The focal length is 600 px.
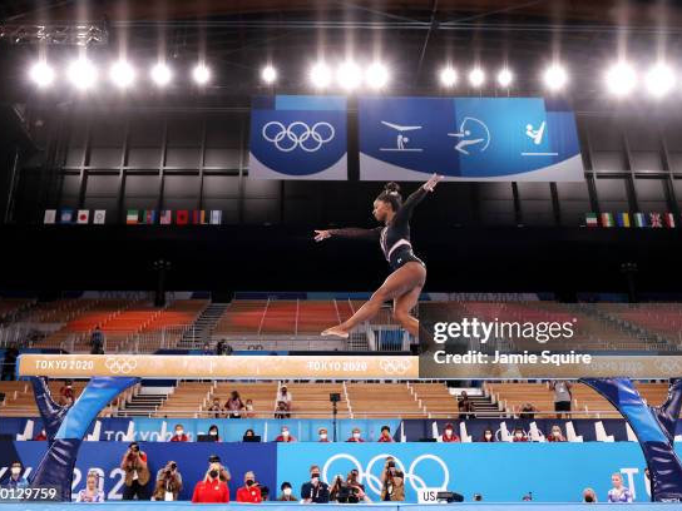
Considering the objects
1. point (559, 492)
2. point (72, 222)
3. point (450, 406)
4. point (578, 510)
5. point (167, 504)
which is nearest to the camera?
point (578, 510)

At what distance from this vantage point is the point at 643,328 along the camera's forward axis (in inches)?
690

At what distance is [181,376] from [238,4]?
1219cm

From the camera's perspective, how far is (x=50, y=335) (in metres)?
17.5

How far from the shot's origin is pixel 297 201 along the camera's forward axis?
788 inches

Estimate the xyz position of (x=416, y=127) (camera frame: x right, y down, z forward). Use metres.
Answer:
(1.62, -2.74, 12.70)

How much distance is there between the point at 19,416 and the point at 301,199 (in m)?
11.0

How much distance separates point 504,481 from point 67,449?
6.52 metres

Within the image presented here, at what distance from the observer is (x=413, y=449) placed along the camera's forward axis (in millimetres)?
9742

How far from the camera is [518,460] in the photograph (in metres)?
9.69

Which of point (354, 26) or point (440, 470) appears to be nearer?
point (440, 470)

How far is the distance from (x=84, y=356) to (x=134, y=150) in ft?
47.0

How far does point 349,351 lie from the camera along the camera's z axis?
54.6 ft

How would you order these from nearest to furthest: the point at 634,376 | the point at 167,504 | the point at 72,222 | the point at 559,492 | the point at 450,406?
the point at 167,504 → the point at 634,376 → the point at 559,492 → the point at 450,406 → the point at 72,222

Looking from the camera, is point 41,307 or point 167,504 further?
point 41,307

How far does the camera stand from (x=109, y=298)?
2089 cm

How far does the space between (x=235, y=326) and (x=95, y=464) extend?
829cm

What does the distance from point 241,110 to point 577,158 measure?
11863 millimetres

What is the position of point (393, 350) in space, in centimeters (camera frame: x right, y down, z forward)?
(151, 274, 1729)

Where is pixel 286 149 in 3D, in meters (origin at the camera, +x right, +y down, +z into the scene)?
(-1.18, -2.30, 13.01)

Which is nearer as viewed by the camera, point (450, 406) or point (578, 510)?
point (578, 510)

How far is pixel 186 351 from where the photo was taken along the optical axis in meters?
16.5

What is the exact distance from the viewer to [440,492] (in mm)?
8020
